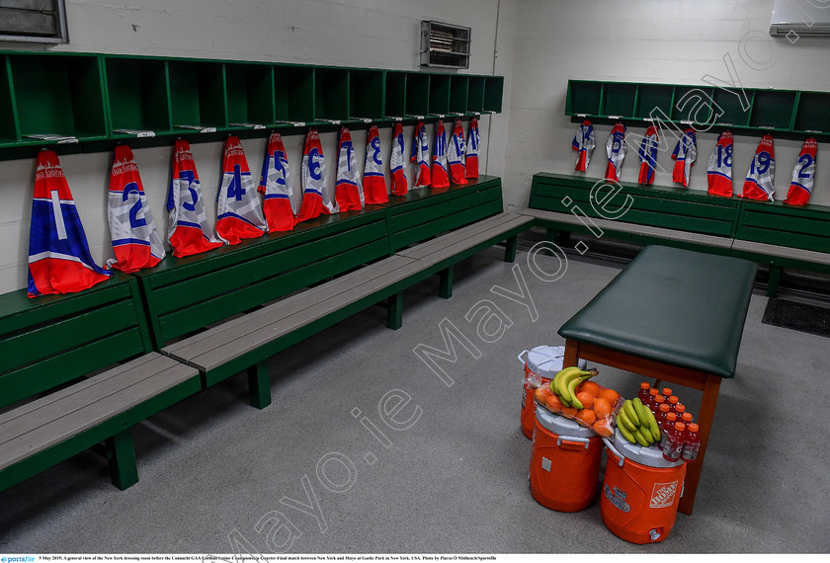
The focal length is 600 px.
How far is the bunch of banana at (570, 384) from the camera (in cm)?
254.5
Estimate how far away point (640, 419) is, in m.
2.369
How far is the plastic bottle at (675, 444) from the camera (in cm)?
228.7
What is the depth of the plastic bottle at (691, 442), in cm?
229.3
